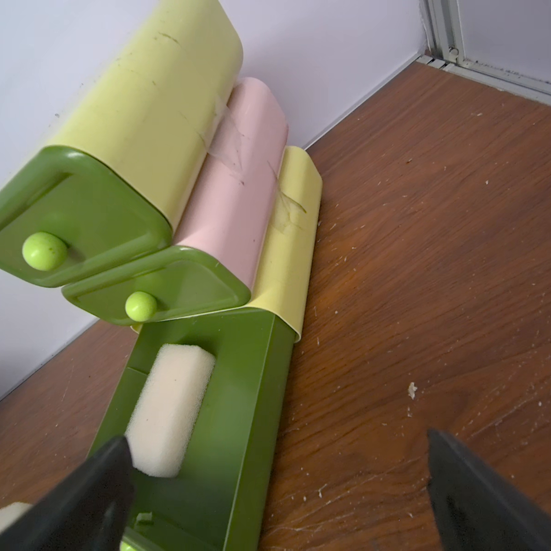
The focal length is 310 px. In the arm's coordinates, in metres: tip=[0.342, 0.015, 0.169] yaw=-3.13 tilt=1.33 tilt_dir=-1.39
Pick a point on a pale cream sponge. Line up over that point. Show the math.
Pale cream sponge: pixel (167, 408)
Going straight down, the gripper lands at: (410, 534)
Offset right in the image ≈ -0.197 m
Offset up in the image ≈ 0.104 m
Image right, in the arm's axes = (cos(yaw), sin(yaw)) = (cos(-3.13), sin(-3.13)) = (-1.000, -0.012)
Image up, in the arm's axes = (-sin(yaw), cos(yaw)) = (0.012, -1.000)
Move = offset right × image right + offset up × image up = -0.197 × (-1.000, -0.012) + 0.104 × (0.012, -1.000) = (0.198, -0.102) m
Goal = tip + move = (0.342, 0.015) + (0.198, -0.102) = (0.540, -0.087) m
Distance to move = √(0.198² + (-0.102)²) = 0.223 m
Lined up before moving (within 0.02 m)? 0.223 ≥ 0.02, so no
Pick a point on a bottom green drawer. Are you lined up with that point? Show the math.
Bottom green drawer: pixel (204, 506)
Going straight down, the gripper lands at: (410, 534)
Offset right in the image ≈ -0.162 m
Offset up in the image ≈ 0.029 m
Image right, in the arm's axes = (cos(yaw), sin(yaw)) = (cos(-3.13), sin(-3.13)) = (-1.000, -0.012)
Image up, in the arm's axes = (-sin(yaw), cos(yaw)) = (0.012, -1.000)
Move = offset right × image right + offset up × image up = -0.162 × (-1.000, -0.012) + 0.029 × (0.012, -1.000) = (0.162, -0.027) m
Goal = tip + move = (0.342, 0.015) + (0.162, -0.027) = (0.504, -0.012) m
Distance to move = √(0.162² + (-0.027)²) = 0.164 m
Lined up (within 0.02 m)? 0.164 ≥ 0.02, so no
